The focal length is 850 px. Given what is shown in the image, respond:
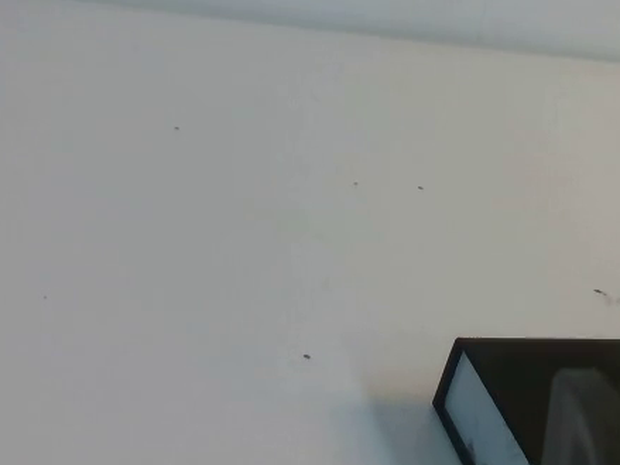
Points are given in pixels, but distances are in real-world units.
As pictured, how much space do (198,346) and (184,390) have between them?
0.025 m

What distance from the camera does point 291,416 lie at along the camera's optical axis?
1.033ft

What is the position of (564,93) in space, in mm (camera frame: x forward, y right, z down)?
(626, 183, -100)

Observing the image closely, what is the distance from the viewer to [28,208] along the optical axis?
15.70 inches

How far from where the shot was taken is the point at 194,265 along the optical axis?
1.260 ft

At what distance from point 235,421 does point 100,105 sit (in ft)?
0.847

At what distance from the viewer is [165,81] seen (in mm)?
544

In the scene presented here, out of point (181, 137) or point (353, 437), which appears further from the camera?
point (181, 137)

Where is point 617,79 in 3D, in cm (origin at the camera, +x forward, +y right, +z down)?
(66.6, 23.5, -11.7)

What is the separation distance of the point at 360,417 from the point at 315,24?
0.405 meters

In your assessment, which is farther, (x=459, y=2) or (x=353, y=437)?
(x=459, y=2)

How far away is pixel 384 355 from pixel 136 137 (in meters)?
0.205

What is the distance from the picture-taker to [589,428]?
0.093 meters

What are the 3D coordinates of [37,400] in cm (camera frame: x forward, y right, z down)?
(30.2, -9.7, 6.0)

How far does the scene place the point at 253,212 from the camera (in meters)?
0.428

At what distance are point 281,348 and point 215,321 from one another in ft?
0.101

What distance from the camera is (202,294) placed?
0.368 m

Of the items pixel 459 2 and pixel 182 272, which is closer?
pixel 182 272

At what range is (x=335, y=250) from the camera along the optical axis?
412 millimetres

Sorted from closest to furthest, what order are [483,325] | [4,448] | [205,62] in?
[4,448]
[483,325]
[205,62]

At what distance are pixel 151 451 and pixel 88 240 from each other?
12.7 centimetres

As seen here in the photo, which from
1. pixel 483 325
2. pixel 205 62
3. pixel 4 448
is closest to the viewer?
pixel 4 448

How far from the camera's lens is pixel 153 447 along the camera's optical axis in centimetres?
29.3
